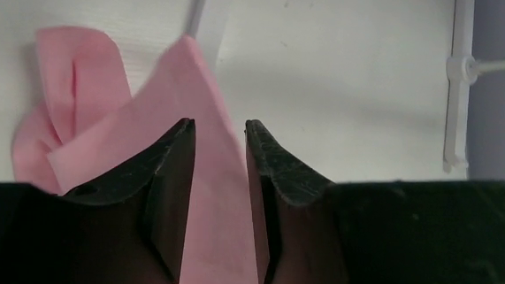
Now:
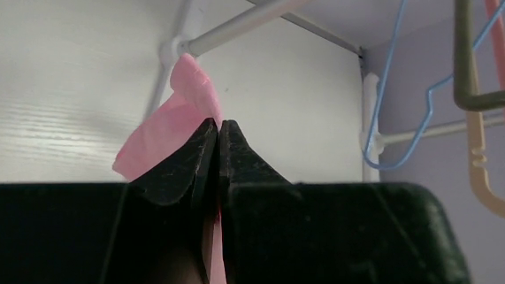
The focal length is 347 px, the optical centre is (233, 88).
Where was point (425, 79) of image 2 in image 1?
out of view
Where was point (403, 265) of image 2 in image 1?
on the gripper
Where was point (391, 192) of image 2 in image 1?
on the gripper
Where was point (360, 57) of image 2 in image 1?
out of view
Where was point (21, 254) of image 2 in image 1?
on the gripper
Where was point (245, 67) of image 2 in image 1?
out of view
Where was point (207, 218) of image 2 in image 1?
on the gripper
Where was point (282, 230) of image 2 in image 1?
on the gripper
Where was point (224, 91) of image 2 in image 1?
[282, 7]
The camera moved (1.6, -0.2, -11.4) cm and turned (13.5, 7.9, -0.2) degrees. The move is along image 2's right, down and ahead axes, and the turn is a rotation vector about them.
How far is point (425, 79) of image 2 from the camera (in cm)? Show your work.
In image 1: out of view, so can't triangulate
Depth by eye ≈ 83.2 cm
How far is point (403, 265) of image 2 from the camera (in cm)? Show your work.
In image 1: it moves with the camera, so can't triangulate
Depth by eye ≈ 2.9 cm
